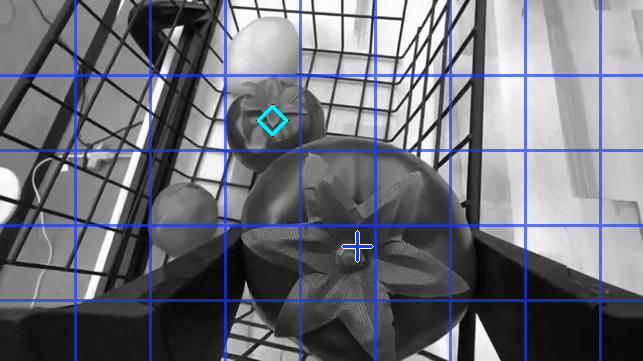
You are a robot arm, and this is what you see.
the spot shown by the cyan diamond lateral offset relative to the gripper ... Left by 4 centimetres.
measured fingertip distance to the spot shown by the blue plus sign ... 3 centimetres.
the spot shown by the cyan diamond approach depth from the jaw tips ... 11 centimetres.
